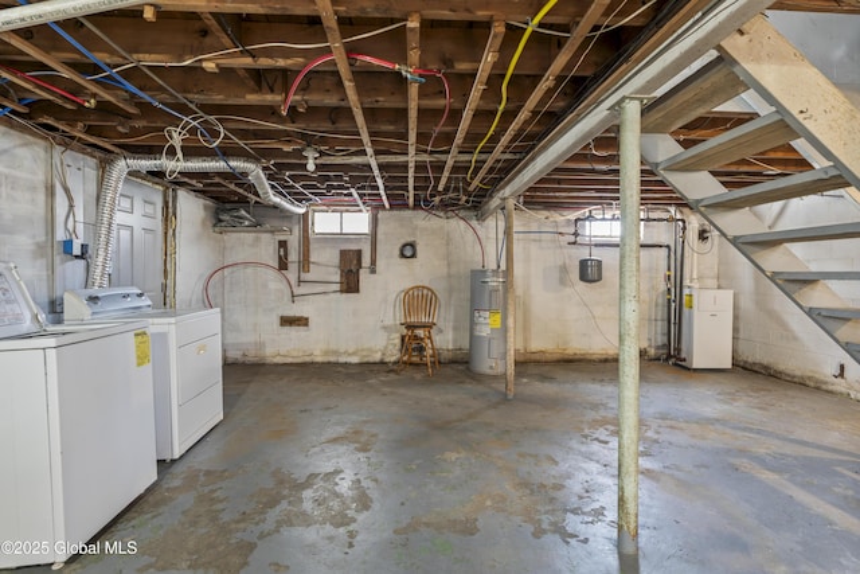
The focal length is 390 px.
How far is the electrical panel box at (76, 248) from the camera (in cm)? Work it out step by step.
Edges: (61, 246), (89, 250)
Physical span: about 19.7 cm
Span in the image = sqrt((89 - 61)^2 + (250 - 246)^2) = 28 px
Depth = focal length * physical span / span in the image = 390 * 19.7 / 28 = 274.4 cm
